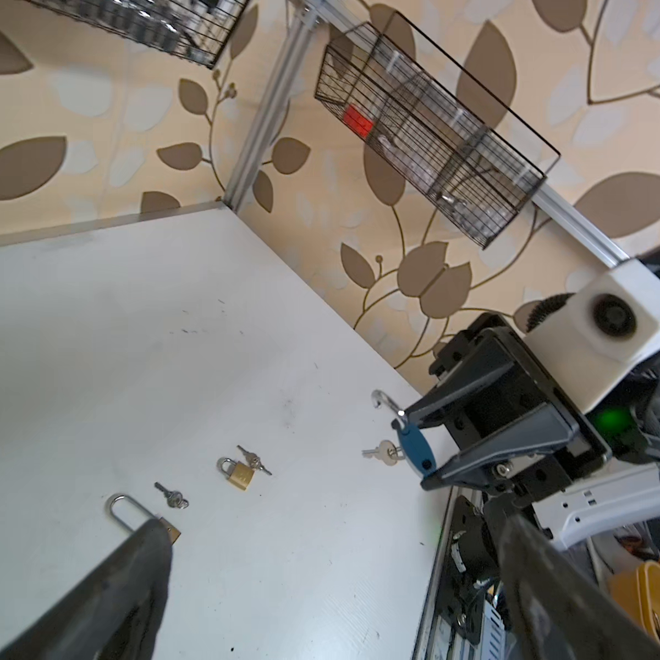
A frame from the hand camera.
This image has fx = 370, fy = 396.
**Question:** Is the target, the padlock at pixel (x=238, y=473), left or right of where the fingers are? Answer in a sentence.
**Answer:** In the photo, the padlock at pixel (x=238, y=473) is found to the left of the gripper.

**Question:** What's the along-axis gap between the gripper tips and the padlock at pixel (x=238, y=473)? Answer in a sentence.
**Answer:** Along the gripper's pointing direction, the padlock at pixel (x=238, y=473) lies ahead of the fingertips by 27.0 centimetres.

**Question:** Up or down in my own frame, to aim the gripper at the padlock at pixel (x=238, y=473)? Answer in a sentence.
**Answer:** For pointing at the padlock at pixel (x=238, y=473), the required vertical shift in gripper coordinates is down.

